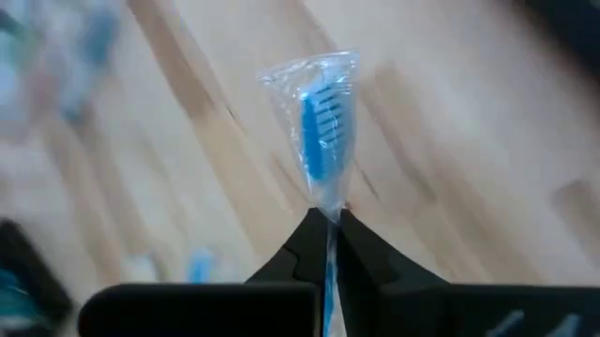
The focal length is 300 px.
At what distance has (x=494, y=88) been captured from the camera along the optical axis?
17.3 centimetres

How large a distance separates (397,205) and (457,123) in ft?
0.201

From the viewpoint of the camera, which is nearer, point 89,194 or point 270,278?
point 270,278

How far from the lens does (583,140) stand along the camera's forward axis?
0.515ft

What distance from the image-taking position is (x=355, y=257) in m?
0.071

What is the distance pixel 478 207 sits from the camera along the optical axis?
6.88 inches

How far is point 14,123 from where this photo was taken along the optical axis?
355 millimetres

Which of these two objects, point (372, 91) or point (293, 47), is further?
point (293, 47)

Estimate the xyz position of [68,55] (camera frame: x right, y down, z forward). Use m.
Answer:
(-0.245, -0.121, 0.319)

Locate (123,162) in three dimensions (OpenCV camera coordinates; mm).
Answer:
(-167, -7, 286)

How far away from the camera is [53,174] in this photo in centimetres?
32.5

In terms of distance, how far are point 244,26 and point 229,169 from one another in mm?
113

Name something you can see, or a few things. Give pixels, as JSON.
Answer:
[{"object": "clear wrapper", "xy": [323, 123]}]

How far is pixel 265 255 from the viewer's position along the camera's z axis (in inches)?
8.92

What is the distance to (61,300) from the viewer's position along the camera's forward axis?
0.310 m

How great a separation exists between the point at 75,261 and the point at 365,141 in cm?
31.5

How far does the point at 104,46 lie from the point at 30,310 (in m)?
0.274

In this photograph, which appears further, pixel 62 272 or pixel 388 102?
pixel 62 272
